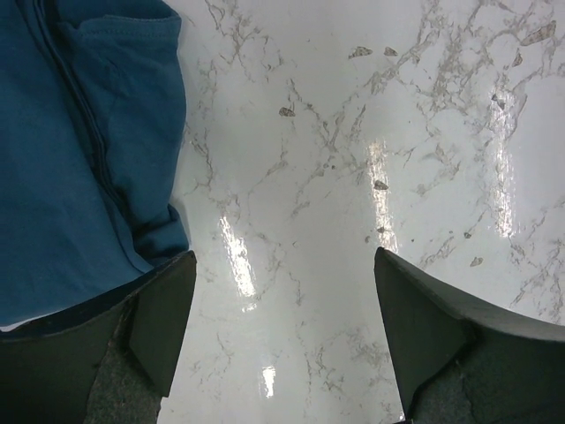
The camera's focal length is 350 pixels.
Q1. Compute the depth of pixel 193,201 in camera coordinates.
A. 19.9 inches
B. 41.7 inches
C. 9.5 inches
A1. C

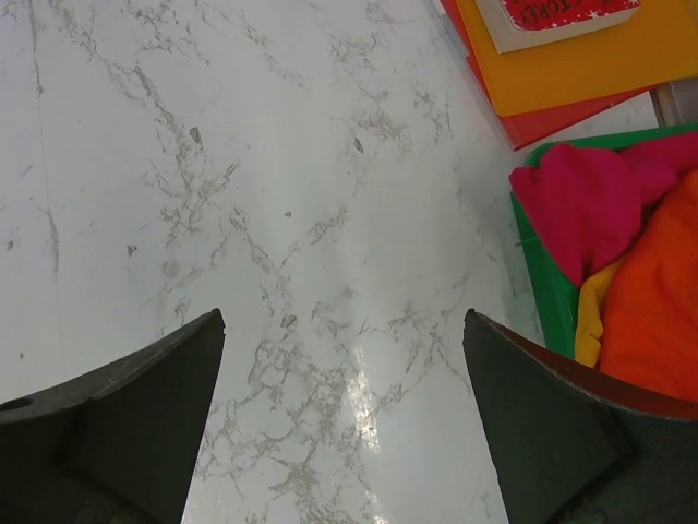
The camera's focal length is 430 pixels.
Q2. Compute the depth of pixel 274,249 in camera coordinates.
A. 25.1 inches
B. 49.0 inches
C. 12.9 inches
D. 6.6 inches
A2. C

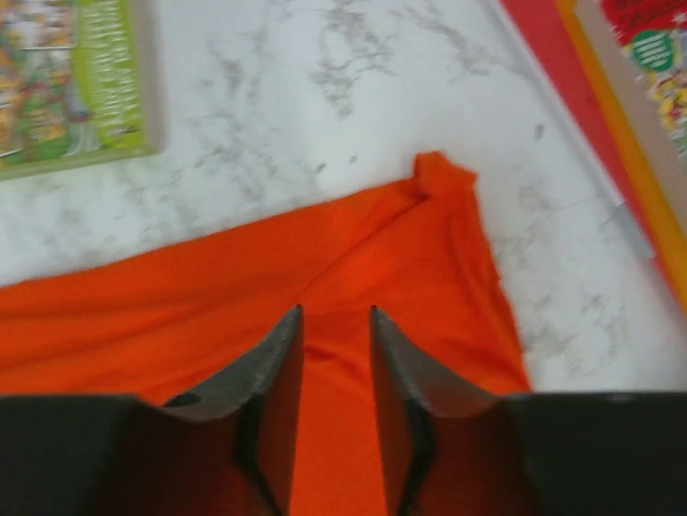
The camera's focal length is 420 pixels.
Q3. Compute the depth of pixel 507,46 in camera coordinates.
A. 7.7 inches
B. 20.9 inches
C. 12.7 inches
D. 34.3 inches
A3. C

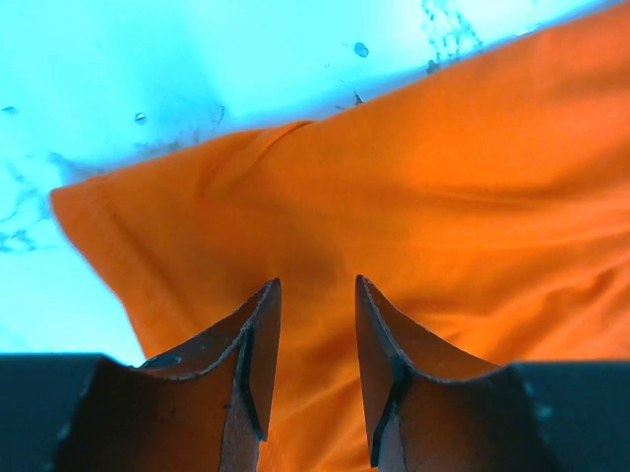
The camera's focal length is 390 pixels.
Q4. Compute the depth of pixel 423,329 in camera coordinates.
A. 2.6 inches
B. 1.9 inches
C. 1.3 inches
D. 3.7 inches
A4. D

